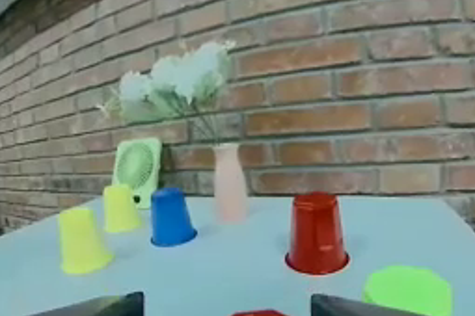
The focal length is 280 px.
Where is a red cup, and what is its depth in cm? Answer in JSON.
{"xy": [317, 233], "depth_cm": 27.8}
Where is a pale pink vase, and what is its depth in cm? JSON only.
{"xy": [230, 173], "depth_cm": 46.5}
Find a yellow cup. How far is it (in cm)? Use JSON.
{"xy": [84, 253], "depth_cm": 34.0}
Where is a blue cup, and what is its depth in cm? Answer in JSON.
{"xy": [168, 207], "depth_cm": 39.7}
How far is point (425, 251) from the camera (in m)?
0.279
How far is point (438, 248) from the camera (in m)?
0.279
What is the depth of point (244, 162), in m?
0.569
